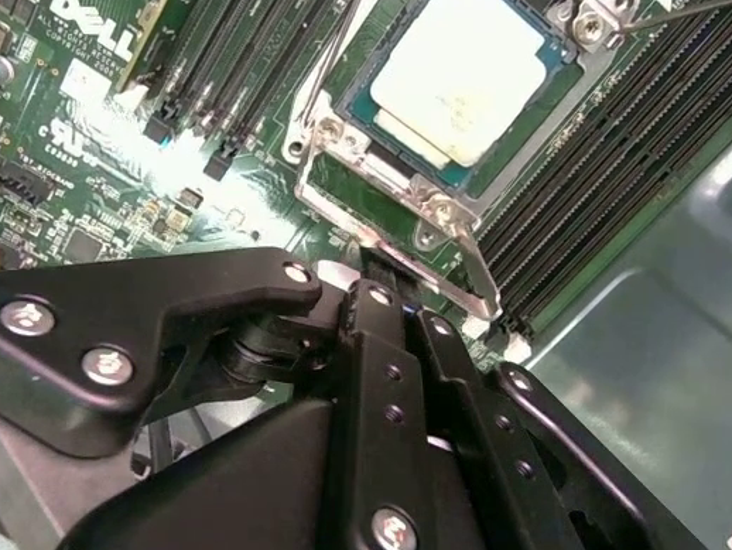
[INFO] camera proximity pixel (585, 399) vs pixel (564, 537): Pixel (564, 537)
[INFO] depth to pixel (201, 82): 17.4 cm
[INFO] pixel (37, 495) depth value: 5.8 cm
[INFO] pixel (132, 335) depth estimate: 7.3 cm
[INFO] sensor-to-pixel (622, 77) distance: 18.5 cm
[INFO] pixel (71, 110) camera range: 17.8 cm
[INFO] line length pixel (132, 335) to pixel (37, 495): 2.3 cm
